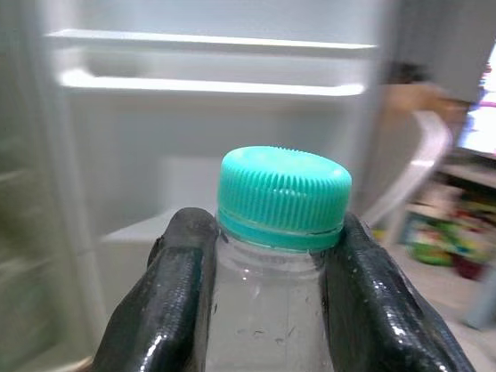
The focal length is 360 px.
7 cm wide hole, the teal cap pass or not Yes.
